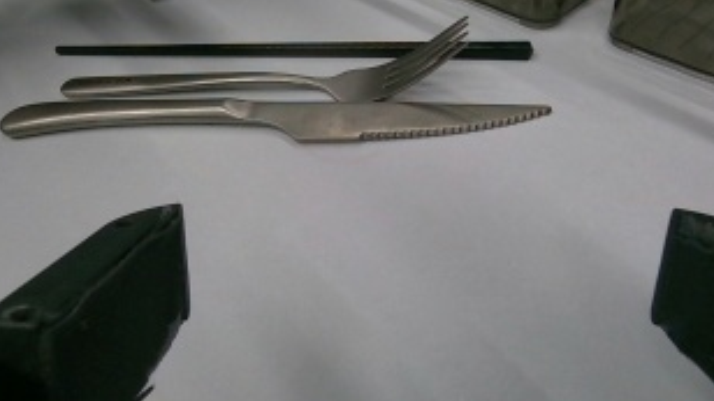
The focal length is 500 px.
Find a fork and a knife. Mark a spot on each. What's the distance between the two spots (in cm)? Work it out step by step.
Fork: pixel (367, 84), depth ≈ 20.8 cm
Knife: pixel (316, 121), depth ≈ 19.7 cm
Difference in the image plane ≈ 2.6 cm
Depth difference = 20.8 - 19.7 = 1.1 cm
Straight-line distance = sqrt(difference in the image plane^2 + depth difference^2) = sqrt(2.6^2 + 1.1^2) = 2.8 cm
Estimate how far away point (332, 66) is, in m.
0.226
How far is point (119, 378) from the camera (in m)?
0.068
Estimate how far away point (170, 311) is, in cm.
8.0
